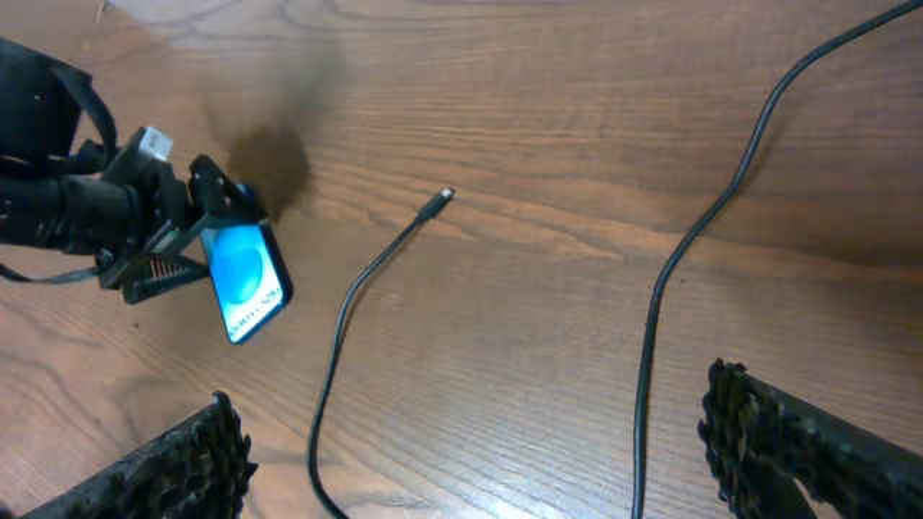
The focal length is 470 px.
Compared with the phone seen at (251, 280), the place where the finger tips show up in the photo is lower.
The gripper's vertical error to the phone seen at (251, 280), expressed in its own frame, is 12.2 centimeters down.
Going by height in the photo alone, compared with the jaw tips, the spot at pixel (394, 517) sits lower.
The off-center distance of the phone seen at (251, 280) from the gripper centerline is 18.7 centimeters left.
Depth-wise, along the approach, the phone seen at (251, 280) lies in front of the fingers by 30.1 centimeters.
